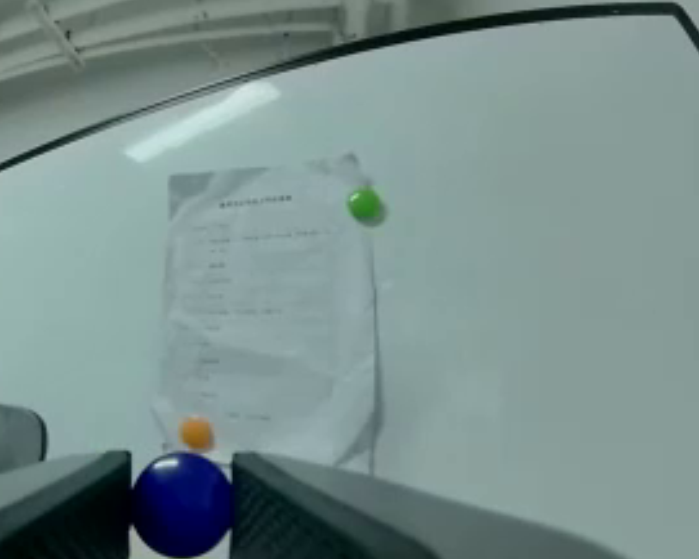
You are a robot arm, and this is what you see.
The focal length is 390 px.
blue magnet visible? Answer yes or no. Yes.
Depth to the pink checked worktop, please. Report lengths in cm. No pink checked worktop visible.
